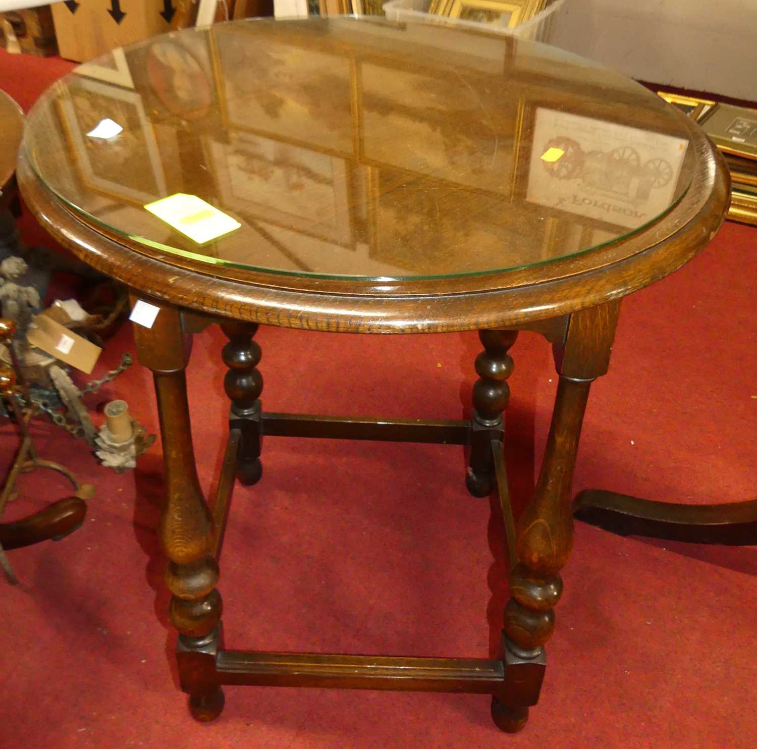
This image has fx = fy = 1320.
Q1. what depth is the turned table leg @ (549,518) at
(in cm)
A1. about 133.9cm

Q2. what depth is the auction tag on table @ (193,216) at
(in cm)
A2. about 117.4cm

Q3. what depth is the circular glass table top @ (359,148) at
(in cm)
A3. about 130.5cm

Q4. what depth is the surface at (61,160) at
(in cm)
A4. about 125.4cm

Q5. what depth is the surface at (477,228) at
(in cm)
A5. about 117.8cm

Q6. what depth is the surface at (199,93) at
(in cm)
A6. about 140.3cm

